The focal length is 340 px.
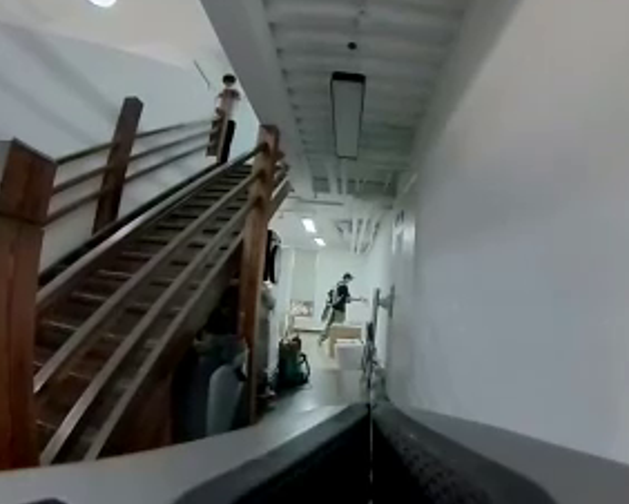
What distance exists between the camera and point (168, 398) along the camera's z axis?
1.614 m

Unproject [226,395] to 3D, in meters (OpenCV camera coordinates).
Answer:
(-0.513, 0.803, 1.833)

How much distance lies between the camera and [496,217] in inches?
38.66

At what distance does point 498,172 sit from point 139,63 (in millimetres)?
3078

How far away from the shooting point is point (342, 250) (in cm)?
361.8

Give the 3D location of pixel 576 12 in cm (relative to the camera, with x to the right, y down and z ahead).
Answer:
(55.8, -54.8, 50.9)

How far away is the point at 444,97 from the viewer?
169.4cm

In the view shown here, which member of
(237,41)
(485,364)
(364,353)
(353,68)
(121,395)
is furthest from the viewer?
(364,353)

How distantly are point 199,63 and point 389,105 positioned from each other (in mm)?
2347

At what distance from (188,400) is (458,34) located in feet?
7.730

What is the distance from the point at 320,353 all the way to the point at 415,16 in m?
3.143

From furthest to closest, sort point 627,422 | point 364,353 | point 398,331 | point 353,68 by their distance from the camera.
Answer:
point 364,353 > point 398,331 > point 353,68 > point 627,422

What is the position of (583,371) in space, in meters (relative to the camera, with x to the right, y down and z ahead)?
(0.512, 0.240, 0.504)

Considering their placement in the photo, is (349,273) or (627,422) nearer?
(627,422)

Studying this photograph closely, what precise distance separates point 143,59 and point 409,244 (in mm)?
2824

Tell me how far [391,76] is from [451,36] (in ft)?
1.639

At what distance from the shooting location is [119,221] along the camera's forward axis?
2.616 meters

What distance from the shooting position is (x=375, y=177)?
3281 mm

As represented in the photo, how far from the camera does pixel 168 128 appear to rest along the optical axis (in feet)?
10.329

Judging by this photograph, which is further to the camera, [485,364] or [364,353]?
[364,353]

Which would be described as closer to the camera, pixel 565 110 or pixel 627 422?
pixel 627 422

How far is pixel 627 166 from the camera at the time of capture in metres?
0.409

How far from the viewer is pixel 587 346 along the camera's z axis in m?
0.500
